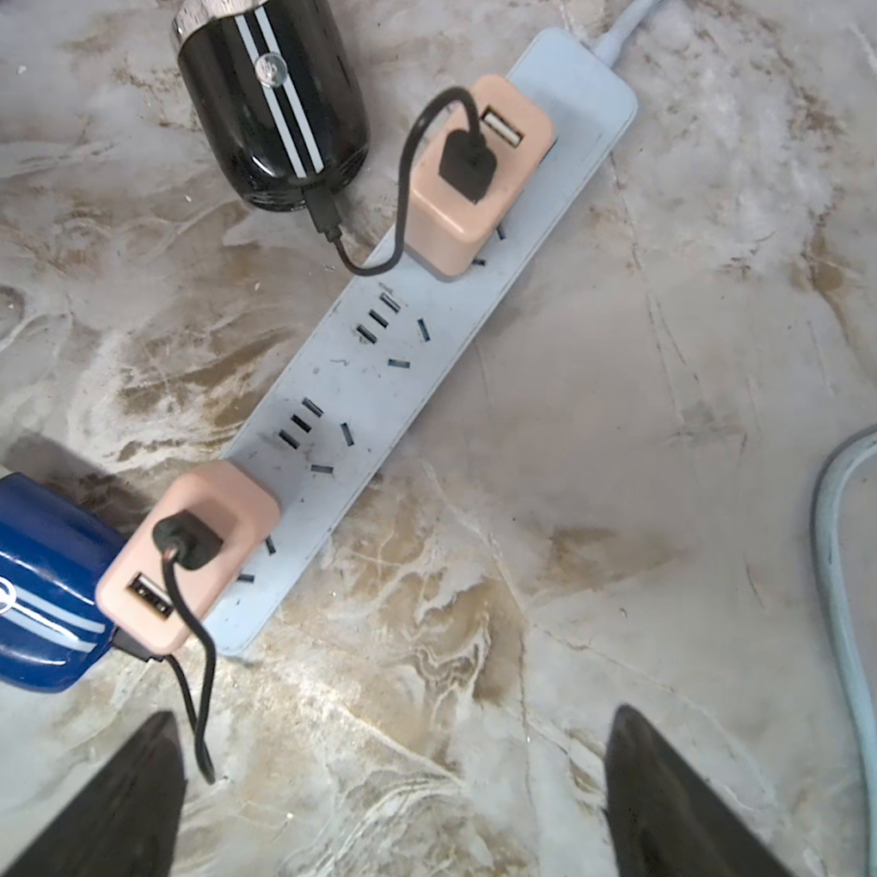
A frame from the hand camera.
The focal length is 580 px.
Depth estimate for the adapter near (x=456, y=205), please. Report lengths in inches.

I'd say 6.0 in.

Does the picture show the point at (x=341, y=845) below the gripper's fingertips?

Yes.

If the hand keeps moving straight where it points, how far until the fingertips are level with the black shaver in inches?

Estimated 6.0 in.

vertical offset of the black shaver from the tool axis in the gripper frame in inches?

3.8 in up relative to the gripper axis.

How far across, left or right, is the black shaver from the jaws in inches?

For the black shaver: 1.7 in to the left.

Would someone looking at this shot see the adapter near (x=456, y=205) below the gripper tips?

No.

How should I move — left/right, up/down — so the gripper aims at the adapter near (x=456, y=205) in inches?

0.6 in to the right and 2.6 in up.

